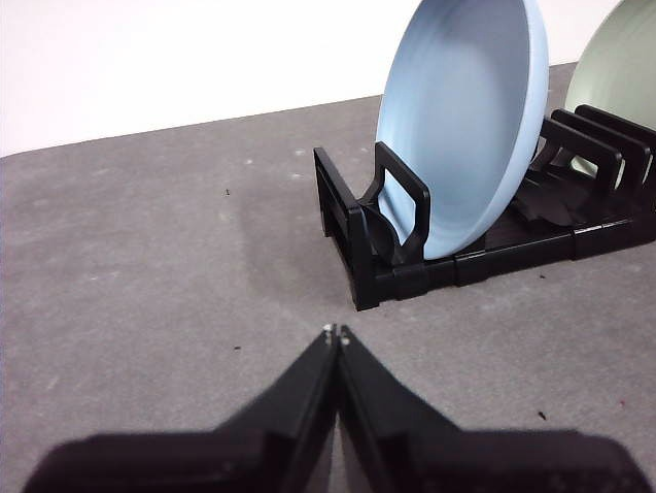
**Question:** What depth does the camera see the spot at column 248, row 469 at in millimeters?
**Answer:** about 52 millimetres

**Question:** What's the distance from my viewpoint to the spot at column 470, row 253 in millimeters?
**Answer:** about 325 millimetres

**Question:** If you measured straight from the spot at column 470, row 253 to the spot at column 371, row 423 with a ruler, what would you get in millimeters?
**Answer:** about 263 millimetres

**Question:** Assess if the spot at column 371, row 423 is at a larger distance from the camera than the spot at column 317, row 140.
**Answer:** no

